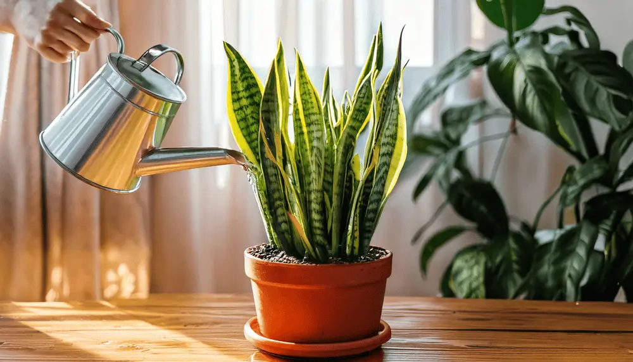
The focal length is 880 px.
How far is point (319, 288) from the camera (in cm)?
111.8
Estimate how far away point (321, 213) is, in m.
1.157
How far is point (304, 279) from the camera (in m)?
1.116
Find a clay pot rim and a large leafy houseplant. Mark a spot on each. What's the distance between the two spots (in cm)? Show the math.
Clay pot rim: pixel (318, 265), depth ≈ 111.6 cm
Large leafy houseplant: pixel (318, 193), depth ≈ 115.2 cm
Offset across the image ≈ 9.1 cm
Depth offset = 115.2 - 111.6 = 3.6 cm
Distance = √(offset across the image² + depth offset²) = √(9.1² + 3.6²) = 9.8 cm
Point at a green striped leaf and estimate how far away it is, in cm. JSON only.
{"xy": [385, 148], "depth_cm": 114.6}
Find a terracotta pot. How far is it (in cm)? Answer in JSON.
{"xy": [318, 298], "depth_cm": 112.3}
